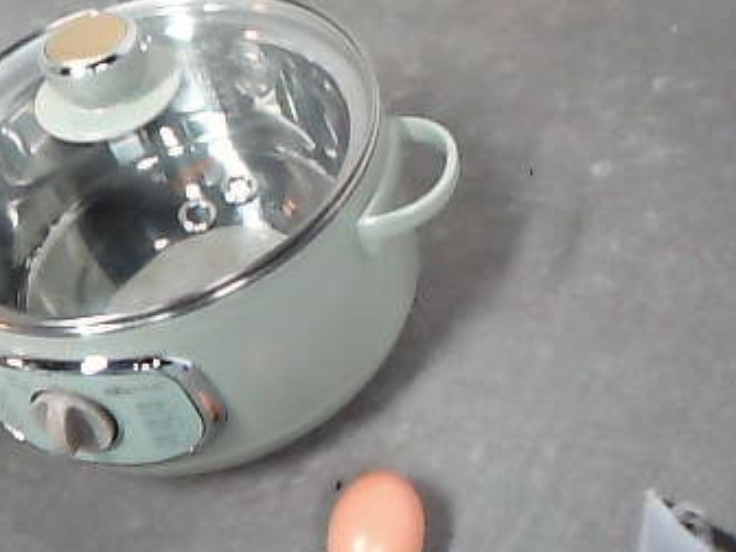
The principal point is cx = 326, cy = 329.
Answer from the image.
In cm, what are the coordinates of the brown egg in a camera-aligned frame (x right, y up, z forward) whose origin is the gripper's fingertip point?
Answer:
(2.4, -5.7, 30.0)
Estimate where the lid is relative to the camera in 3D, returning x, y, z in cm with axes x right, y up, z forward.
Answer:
(-9.7, 10.0, 54.1)
